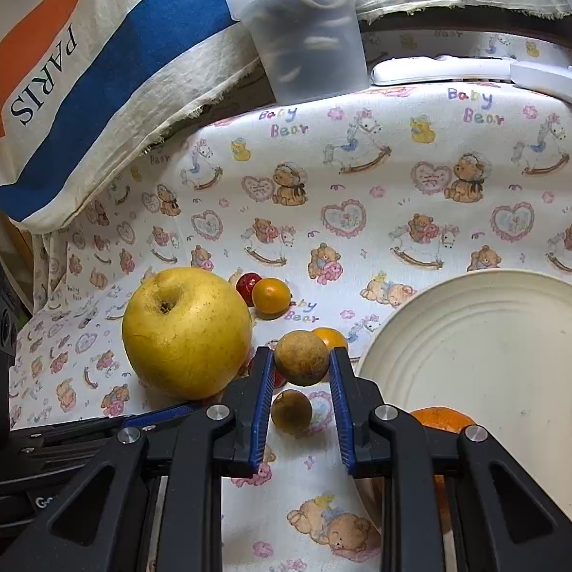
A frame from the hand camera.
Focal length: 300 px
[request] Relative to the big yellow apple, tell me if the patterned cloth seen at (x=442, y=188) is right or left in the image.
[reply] Right.
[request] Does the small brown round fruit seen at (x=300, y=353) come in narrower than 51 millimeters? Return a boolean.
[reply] True
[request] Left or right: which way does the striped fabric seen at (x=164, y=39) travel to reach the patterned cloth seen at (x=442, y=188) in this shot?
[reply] Right.
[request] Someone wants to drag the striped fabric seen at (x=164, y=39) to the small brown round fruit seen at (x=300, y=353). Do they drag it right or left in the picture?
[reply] Right.
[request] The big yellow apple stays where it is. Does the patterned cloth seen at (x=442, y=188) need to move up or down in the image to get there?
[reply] Down.
